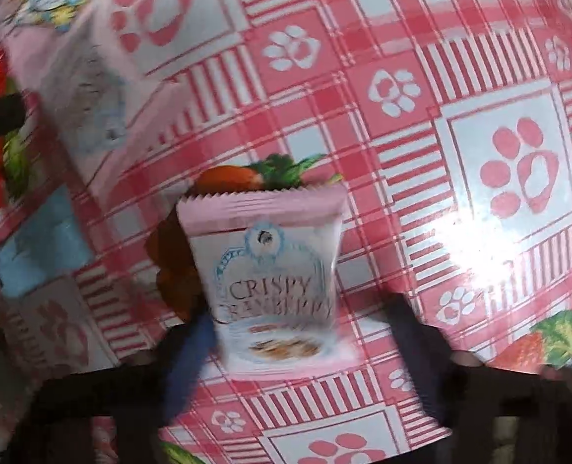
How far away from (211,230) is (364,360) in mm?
88

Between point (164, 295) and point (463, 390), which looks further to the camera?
point (164, 295)

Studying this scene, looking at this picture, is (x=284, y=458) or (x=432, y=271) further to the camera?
(x=284, y=458)

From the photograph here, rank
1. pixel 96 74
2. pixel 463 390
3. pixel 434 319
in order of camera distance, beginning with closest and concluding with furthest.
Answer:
pixel 463 390, pixel 96 74, pixel 434 319

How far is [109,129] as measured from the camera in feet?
0.320

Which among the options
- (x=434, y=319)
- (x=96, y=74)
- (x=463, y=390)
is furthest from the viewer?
(x=434, y=319)

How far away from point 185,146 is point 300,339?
0.086 meters

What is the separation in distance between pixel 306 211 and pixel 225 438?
0.141 m

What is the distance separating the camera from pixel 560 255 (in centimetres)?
10.9

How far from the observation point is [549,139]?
0.096 meters

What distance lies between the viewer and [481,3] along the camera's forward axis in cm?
8.4

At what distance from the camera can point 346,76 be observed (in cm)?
10.0

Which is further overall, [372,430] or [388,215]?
[372,430]

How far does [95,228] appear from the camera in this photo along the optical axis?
120 millimetres

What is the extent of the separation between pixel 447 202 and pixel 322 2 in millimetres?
92

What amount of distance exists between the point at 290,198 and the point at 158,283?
2.83 inches

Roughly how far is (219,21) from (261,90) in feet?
0.114

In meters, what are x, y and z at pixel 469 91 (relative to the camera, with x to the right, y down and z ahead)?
(0.072, -0.055, 0.096)

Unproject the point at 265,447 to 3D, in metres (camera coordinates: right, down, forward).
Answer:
(-0.014, 0.124, 0.144)

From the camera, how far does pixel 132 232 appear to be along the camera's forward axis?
120 millimetres

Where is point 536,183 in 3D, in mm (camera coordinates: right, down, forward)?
(111, -20, 102)

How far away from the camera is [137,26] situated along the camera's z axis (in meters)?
0.097

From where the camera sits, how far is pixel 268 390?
135 mm
